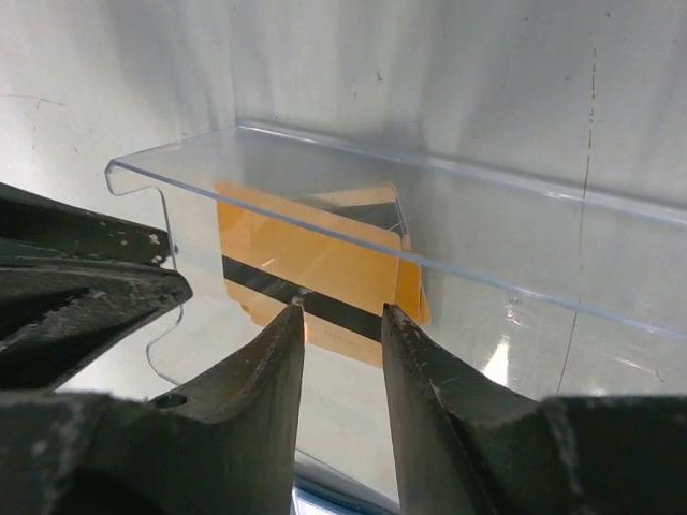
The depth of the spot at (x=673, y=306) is 5.5 inches.
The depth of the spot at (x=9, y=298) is 5.7 inches.
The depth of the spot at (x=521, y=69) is 5.2 inches.
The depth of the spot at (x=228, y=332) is 10.4 inches.
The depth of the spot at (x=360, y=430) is 9.5 inches.
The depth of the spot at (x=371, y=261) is 6.5 inches.
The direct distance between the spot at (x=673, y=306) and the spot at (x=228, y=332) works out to 8.3 inches.
